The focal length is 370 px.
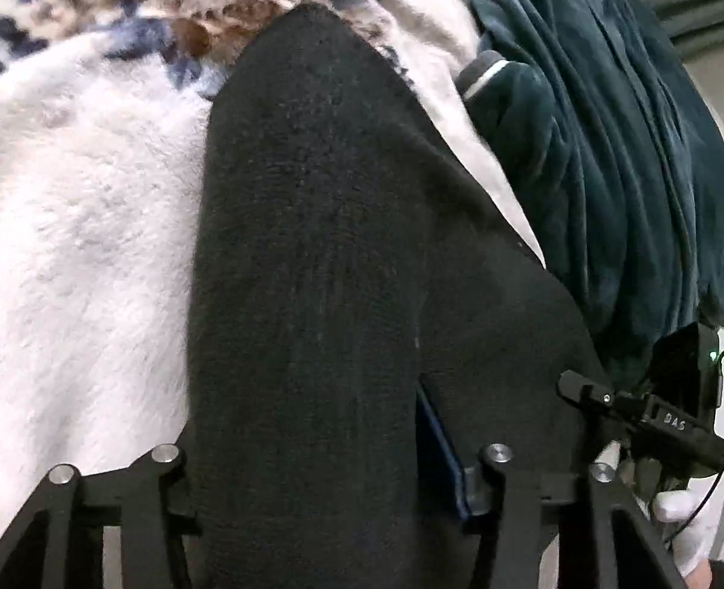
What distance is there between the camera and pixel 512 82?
236 mm

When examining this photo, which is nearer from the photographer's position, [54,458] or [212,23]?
[54,458]

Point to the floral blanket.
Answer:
(12,213)

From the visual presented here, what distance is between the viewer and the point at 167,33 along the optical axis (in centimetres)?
13.0

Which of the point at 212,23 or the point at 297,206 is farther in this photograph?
the point at 212,23

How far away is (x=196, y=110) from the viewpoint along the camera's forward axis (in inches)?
5.51

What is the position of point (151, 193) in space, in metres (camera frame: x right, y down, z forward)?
(-0.085, -0.041, 0.127)

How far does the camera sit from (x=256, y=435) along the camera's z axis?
0.247 feet

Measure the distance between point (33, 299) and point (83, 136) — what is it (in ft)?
0.227

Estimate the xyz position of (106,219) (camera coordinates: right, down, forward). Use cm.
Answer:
(-9.8, -2.9, 11.4)

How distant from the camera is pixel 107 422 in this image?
0.347ft

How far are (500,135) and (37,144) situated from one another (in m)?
0.309

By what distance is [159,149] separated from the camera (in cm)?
13.0

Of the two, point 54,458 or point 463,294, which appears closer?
point 54,458

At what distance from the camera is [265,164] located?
0.098 metres

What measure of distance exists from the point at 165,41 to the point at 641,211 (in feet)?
1.448

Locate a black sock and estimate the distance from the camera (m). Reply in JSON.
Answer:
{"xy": [312, 249], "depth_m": 0.095}

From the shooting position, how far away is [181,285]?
0.131 m

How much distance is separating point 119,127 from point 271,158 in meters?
0.083
